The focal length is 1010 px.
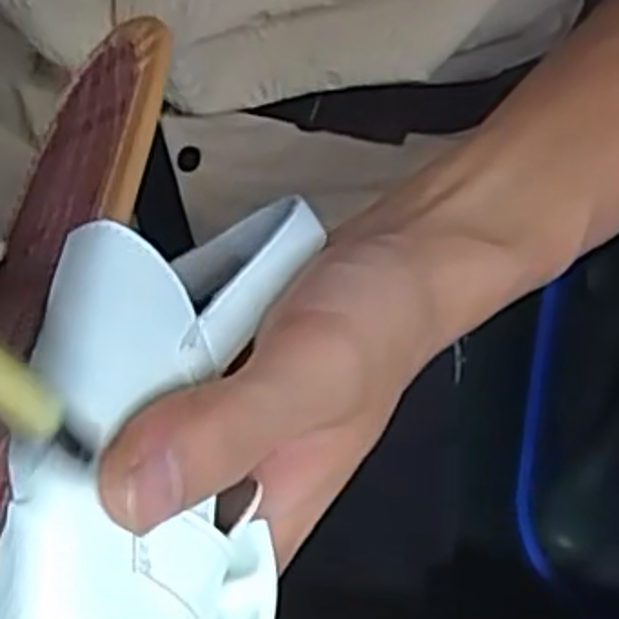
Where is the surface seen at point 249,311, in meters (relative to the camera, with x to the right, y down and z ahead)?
(-0.015, 0.001, 0.249)

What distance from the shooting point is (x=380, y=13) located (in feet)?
1.397

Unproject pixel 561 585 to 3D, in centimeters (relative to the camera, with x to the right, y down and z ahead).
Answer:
(21.6, 24.2, 90.8)

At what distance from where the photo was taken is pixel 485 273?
0.951 ft

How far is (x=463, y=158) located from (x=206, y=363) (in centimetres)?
13.1

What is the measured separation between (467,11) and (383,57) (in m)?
0.036

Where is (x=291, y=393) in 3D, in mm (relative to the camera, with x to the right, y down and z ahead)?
(-4, 18, 219)

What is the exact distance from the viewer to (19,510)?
0.189 m

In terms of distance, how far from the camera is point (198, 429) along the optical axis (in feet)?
0.671

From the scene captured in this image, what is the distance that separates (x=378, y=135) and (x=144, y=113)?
0.284 meters

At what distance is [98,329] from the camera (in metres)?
0.213

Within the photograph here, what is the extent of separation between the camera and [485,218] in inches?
12.07

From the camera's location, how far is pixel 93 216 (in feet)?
0.761

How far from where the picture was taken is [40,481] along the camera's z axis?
0.627ft

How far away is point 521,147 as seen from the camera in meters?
0.333
